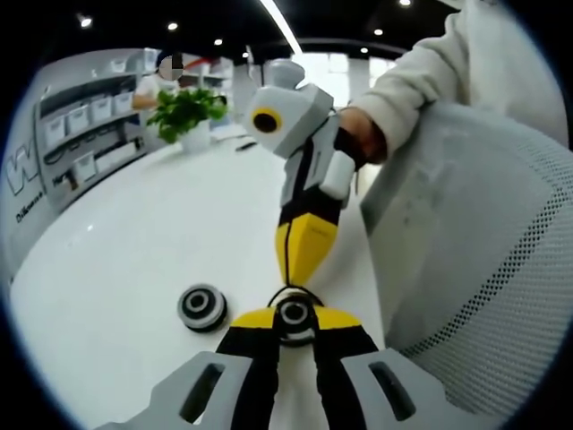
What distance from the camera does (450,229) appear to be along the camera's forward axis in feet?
0.444

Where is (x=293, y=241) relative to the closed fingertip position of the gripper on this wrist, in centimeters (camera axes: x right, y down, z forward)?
(-0.3, -4.4, 1.8)

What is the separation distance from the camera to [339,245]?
0.212 meters

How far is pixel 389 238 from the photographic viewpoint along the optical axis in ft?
0.750

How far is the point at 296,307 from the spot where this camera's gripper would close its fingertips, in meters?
0.016

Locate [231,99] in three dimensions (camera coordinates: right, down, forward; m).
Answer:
(-1.454, -2.903, 3.754)

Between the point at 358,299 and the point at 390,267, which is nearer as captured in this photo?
the point at 358,299

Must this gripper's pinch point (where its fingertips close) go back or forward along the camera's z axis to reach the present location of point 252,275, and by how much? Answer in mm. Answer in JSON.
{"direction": "forward", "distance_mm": 67}

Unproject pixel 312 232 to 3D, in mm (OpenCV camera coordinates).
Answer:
(14, 8, 127)

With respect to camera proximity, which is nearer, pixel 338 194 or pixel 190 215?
pixel 338 194

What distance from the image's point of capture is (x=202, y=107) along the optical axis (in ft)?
1.914

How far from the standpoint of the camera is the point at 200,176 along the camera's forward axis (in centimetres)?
42.9

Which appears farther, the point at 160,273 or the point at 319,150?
the point at 160,273

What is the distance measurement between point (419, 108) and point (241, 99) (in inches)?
203.07

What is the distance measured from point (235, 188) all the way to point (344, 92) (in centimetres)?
497.5

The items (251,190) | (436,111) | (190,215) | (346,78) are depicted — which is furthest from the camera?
(346,78)

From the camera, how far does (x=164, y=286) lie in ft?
0.538

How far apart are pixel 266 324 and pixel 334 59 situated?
544.5 cm

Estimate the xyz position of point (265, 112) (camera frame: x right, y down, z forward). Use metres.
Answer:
(-0.024, -0.097, 0.150)

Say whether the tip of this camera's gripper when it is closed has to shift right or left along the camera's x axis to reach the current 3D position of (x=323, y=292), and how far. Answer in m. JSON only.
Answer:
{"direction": "right", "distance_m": 0.025}

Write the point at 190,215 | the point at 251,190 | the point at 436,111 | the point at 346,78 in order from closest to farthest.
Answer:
the point at 436,111, the point at 190,215, the point at 251,190, the point at 346,78

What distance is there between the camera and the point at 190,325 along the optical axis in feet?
0.395

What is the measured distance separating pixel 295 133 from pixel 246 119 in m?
0.049

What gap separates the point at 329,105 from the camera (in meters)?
0.152

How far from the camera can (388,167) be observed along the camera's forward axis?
0.815ft

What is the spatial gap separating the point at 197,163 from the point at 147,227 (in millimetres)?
352

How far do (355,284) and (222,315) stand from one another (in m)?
0.123
